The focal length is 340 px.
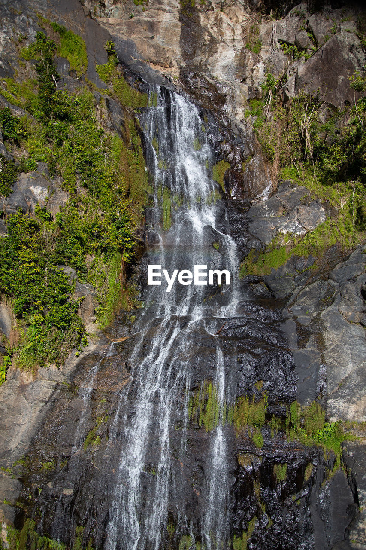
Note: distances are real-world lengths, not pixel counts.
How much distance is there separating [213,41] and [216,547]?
23.8 metres

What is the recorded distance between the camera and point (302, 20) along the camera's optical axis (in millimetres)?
17375

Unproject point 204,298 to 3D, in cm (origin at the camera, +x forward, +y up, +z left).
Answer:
(1195, -81, -73)

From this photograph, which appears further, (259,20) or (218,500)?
(259,20)

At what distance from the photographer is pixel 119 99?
51.0ft

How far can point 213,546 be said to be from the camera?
7.02 metres

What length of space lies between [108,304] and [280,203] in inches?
313

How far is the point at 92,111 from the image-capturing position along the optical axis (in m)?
13.4

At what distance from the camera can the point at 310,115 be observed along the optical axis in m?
14.6

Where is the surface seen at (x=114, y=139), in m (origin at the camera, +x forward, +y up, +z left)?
(13.45, 5.31, 2.67)

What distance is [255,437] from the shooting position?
7551 mm

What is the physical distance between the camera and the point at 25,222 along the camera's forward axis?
1022 centimetres

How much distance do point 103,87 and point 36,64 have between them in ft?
9.41

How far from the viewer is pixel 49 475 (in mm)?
7391

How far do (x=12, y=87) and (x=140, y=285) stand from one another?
8755 mm

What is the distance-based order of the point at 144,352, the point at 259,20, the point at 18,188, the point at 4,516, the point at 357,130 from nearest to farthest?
the point at 4,516
the point at 144,352
the point at 18,188
the point at 357,130
the point at 259,20

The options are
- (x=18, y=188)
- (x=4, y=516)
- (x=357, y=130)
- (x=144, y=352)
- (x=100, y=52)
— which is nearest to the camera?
(x=4, y=516)

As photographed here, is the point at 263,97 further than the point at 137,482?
Yes

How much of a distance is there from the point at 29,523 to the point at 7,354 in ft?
12.5

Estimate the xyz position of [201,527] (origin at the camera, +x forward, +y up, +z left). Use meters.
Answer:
(7.09, -5.20, -0.39)

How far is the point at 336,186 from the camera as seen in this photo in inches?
547

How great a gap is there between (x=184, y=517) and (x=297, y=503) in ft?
7.80

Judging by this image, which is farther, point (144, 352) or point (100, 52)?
point (100, 52)
